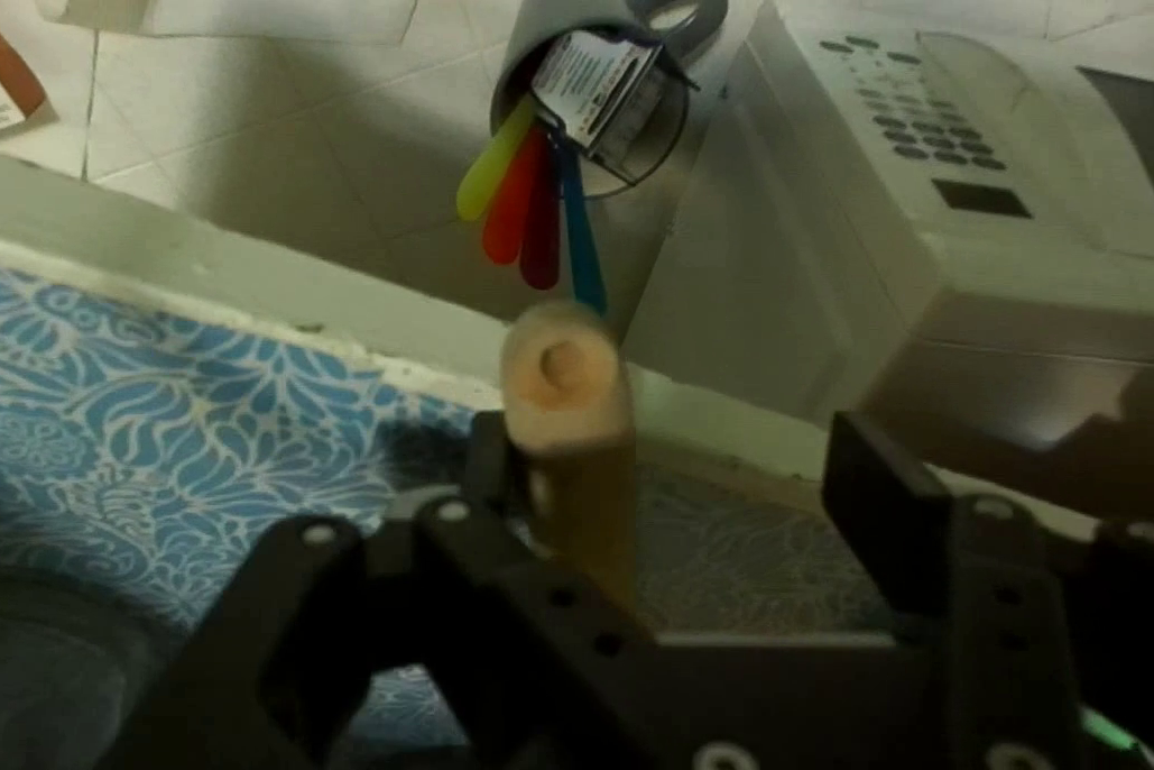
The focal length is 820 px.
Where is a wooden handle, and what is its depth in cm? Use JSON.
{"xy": [562, 369], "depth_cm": 14.3}
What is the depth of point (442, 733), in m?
0.275
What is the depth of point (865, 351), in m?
0.322
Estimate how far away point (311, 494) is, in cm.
17.3
